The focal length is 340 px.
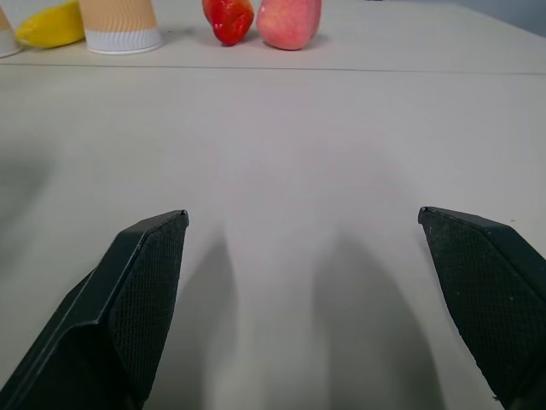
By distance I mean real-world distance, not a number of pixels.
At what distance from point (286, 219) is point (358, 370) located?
6.5cm

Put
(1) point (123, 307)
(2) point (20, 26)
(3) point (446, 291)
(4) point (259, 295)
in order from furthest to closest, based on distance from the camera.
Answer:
1. (2) point (20, 26)
2. (4) point (259, 295)
3. (3) point (446, 291)
4. (1) point (123, 307)

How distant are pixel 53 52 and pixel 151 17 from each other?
0.329 ft

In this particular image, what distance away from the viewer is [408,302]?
0.11 m

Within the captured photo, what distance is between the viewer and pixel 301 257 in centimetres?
12.5

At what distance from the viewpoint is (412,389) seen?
88mm

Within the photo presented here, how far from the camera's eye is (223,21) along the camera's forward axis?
327mm

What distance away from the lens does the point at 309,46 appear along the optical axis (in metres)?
0.37

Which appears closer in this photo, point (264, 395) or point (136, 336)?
point (136, 336)

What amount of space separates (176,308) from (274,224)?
0.05m

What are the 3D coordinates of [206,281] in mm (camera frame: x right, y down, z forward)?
(-21, 26, 115)

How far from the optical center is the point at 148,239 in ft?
0.24

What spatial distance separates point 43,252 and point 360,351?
0.377 feet

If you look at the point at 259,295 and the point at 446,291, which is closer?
the point at 446,291

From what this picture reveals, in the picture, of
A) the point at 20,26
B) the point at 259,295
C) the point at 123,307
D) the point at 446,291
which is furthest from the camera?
the point at 20,26

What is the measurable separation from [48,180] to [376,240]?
151mm

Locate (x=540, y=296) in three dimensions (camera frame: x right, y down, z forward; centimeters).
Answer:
(4.8, 1.6, 5.8)

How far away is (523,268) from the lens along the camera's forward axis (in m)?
0.06

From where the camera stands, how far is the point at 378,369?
3.67 inches

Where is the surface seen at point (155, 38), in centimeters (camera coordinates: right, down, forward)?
(-11.4, -16.7, 33.6)

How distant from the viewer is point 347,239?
0.13 m

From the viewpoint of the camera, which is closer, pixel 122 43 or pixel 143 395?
pixel 143 395
